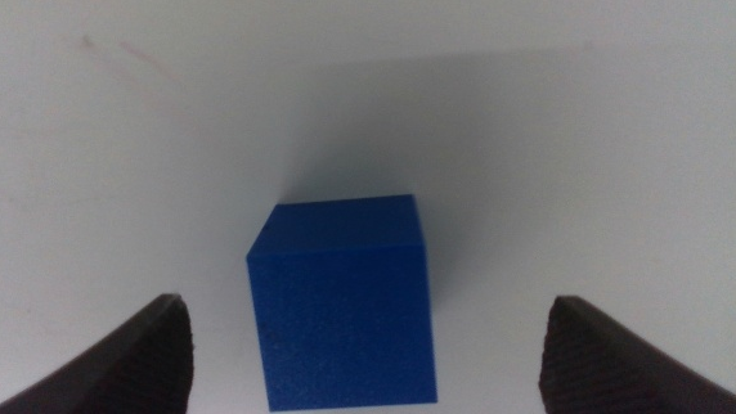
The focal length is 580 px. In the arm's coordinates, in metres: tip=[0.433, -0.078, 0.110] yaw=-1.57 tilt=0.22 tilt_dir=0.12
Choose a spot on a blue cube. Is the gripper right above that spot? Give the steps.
Blue cube: at (339, 277)
Going straight down, the gripper lands at: (361, 283)
Error right in the image ≈ -0.006 m
Error up in the image ≈ 0.002 m
Image right, in the arm's axes = (cos(yaw), sin(yaw)) = (cos(-1.57), sin(-1.57)) = (0.001, -1.000)
Image up, in the arm's axes = (-sin(yaw), cos(yaw)) = (1.000, 0.001)
Move = error right × image right + error up × image up = -0.006 × (0.001, -1.000) + 0.002 × (1.000, 0.001) = (0.002, 0.006) m
Target = tip + move = (0.433, -0.078) + (0.002, 0.006) = (0.435, -0.072) m
Length of the move = √(0.002² + 0.006²) = 0.006 m
Lined up (within 0.02 m)? 0.006 < 0.02, so yes
